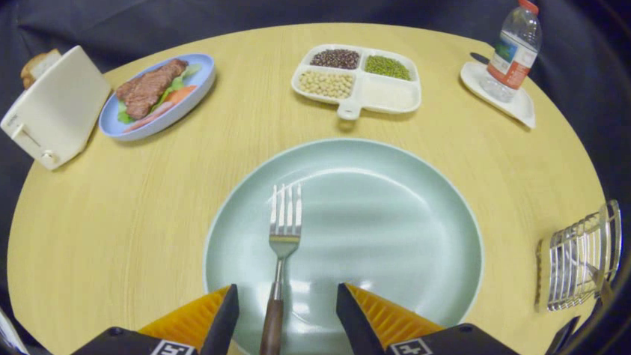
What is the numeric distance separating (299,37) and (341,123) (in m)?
0.29

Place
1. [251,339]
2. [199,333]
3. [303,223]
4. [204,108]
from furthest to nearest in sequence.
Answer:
1. [204,108]
2. [303,223]
3. [251,339]
4. [199,333]

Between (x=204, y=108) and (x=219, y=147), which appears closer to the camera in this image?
(x=219, y=147)

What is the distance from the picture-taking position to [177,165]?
0.757ft

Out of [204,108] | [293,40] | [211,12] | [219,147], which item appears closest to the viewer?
[219,147]

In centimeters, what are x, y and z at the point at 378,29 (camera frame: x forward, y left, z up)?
(43.4, -15.2, 38.5)

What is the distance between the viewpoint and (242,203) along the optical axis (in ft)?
0.58

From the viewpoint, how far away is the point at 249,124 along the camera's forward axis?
260mm

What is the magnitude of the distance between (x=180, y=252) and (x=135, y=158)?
16.3 centimetres

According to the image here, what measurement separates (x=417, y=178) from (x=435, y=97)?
174mm

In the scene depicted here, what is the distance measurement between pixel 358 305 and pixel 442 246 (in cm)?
9.8

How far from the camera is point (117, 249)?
0.565 feet

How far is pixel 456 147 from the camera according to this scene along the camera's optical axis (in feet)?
0.77

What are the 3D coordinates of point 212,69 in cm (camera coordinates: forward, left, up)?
(27.9, 13.8, 17.4)

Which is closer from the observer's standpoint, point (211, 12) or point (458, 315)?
point (458, 315)

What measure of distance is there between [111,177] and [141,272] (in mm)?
156

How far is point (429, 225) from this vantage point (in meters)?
0.18

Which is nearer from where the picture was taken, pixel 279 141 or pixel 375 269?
pixel 375 269

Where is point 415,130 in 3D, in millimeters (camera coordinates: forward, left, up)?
(250, -112, 60)

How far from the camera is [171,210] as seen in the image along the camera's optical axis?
200 millimetres

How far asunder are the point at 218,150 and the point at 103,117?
0.21 meters

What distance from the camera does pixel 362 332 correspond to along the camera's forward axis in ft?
0.29

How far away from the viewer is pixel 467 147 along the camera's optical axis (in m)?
0.24
